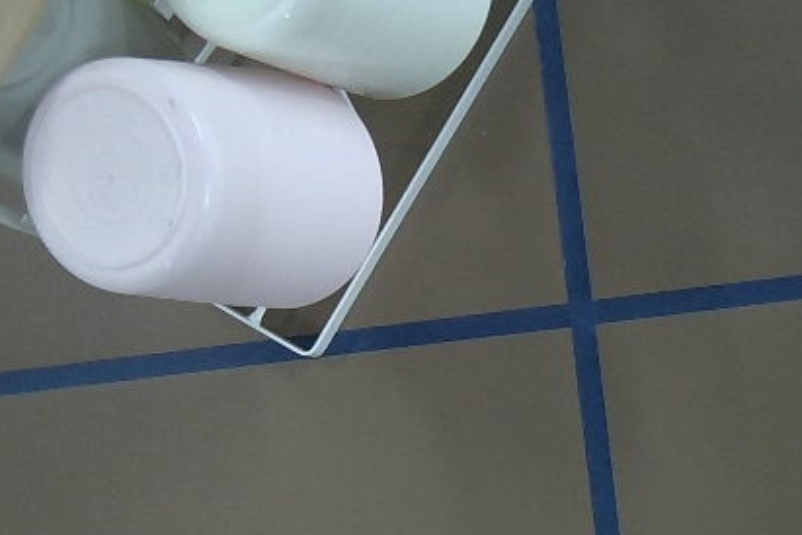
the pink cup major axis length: 4.0 in.
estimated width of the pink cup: 2.3 in.
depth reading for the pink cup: 8.6 in.
